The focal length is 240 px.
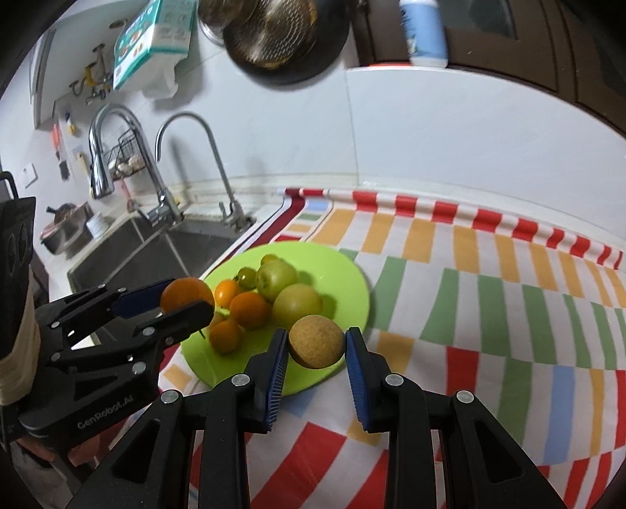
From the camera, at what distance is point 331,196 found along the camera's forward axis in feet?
1.36

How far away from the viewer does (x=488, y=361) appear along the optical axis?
0.18m

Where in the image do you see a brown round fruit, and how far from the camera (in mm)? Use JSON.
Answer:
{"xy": [316, 347], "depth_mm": 109}

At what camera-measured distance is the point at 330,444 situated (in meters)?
0.16

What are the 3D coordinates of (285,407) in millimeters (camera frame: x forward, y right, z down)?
(187, -27, 121)

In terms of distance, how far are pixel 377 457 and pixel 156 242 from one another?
25.22 inches

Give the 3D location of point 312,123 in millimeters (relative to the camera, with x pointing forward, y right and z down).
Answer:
(359, -6, -248)

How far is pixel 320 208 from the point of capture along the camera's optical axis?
444mm

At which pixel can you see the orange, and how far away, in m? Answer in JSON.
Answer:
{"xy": [186, 295], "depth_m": 0.144}

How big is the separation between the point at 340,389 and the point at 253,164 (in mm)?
459

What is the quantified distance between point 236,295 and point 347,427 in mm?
170

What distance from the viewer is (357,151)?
1.191ft

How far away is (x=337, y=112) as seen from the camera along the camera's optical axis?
0.33 meters

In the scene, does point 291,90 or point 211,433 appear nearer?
point 211,433

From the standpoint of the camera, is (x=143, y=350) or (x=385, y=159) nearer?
(x=143, y=350)

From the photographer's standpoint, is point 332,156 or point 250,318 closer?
point 250,318

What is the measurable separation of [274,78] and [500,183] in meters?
0.40

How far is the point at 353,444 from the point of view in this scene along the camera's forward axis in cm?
15.4

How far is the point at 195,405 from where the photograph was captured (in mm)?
62
